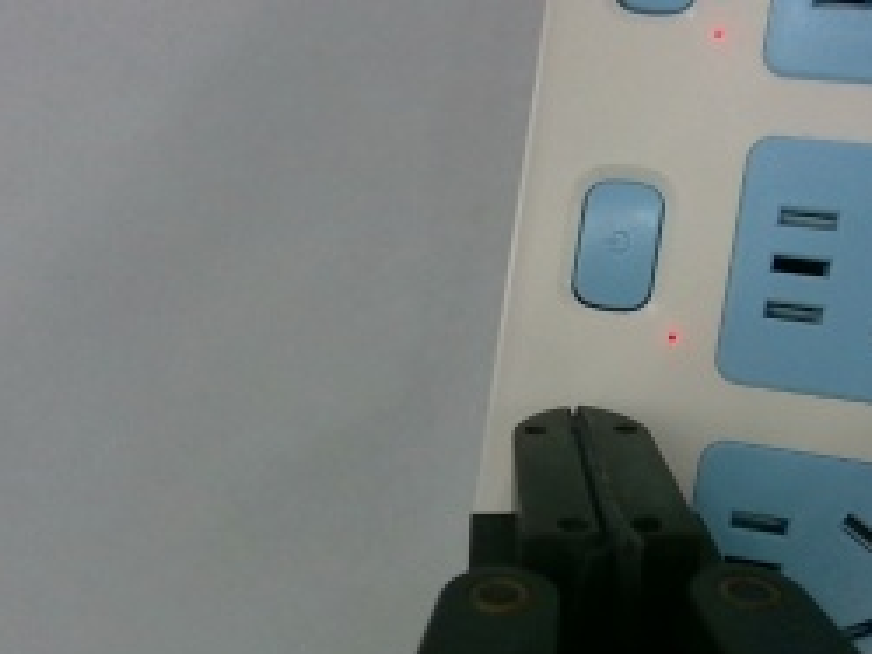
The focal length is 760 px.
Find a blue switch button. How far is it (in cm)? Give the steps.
Location: (618, 246)
Edge pixels: (607, 310), (629, 178)
Apparent span = √((629 - 607)² + (310 - 178)²) = 134 px
Real span ≈ 1.9 cm
Distance from the camera = focal length · real span / apparent span = 760 · 1.9 / 134 = 10.8 cm
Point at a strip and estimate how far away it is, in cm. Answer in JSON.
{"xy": [684, 106], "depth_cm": 10.6}
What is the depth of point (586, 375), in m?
0.111
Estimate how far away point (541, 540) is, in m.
0.076
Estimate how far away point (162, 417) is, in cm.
15.6
